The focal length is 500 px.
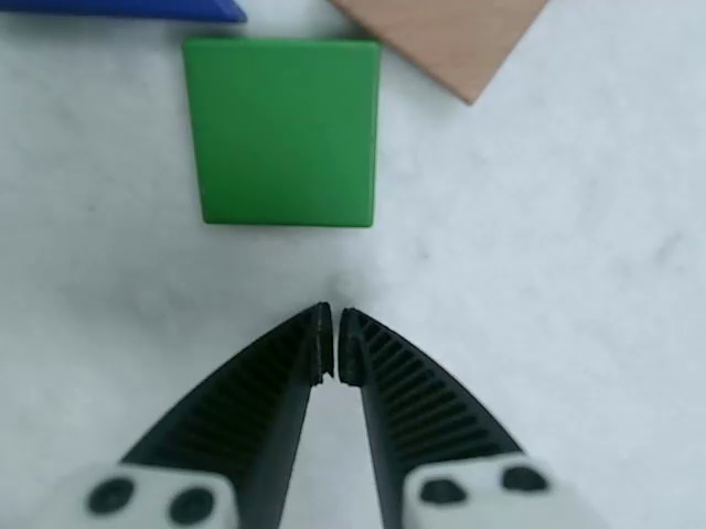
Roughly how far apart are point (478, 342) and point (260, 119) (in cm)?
7.3

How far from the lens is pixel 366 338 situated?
0.114 meters

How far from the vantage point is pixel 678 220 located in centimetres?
11.3

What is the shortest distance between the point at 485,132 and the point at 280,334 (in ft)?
0.206

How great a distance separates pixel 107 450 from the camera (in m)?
0.139

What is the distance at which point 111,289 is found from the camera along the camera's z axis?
120mm

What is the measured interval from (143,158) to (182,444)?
61 millimetres

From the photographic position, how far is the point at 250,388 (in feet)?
0.317

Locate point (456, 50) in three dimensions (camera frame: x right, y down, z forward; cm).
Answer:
(1.7, -4.0, 9.4)

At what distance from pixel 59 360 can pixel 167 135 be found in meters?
0.067

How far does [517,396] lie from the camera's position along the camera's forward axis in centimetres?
13.1

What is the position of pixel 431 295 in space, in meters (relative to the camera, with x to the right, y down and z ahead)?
(0.015, 0.007, 0.120)

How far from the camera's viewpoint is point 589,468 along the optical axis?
140mm

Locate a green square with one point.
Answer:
(280,131)

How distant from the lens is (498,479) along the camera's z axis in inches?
2.93

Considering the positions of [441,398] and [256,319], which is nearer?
[441,398]

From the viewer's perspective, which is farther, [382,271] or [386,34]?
[382,271]

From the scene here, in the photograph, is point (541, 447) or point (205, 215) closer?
point (205, 215)
